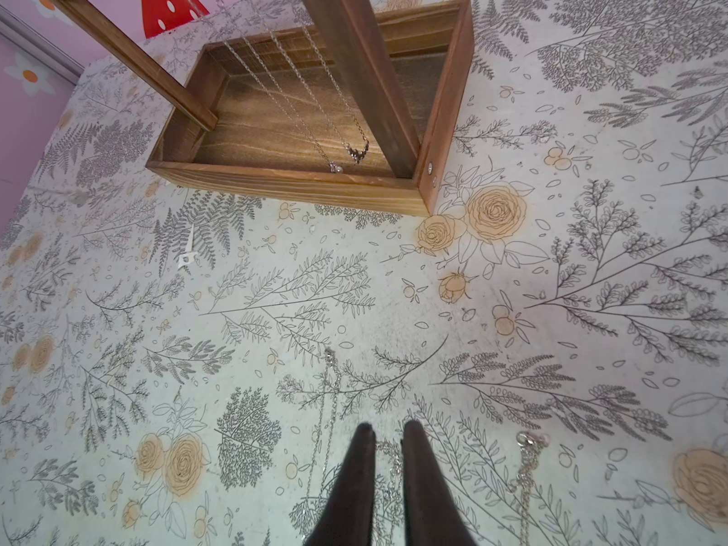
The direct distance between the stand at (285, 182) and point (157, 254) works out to 20.1 centimeters.
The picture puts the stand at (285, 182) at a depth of 23.4 centimeters.
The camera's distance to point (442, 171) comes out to 21.0 centimeters.
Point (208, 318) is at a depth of 27.8 centimeters.
